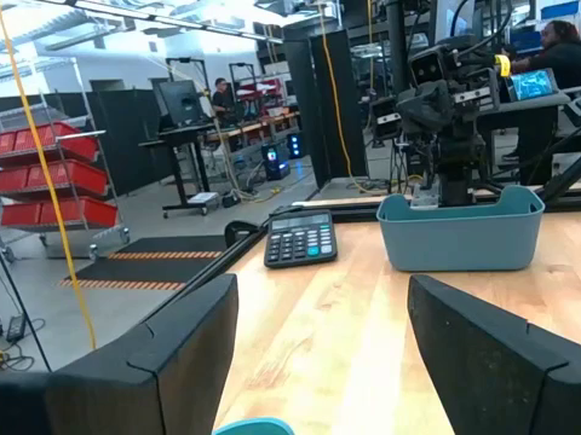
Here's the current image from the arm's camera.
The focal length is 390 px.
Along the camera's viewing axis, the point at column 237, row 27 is 5.3 m out.
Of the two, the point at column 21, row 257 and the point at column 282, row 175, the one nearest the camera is the point at column 21, row 257.
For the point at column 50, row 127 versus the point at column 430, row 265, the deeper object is the point at column 50, row 127.
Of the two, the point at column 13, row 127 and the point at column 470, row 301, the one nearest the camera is the point at column 470, row 301.
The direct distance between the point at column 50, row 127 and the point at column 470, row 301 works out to 4.3 m.
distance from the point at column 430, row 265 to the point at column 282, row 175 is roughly 5.4 m
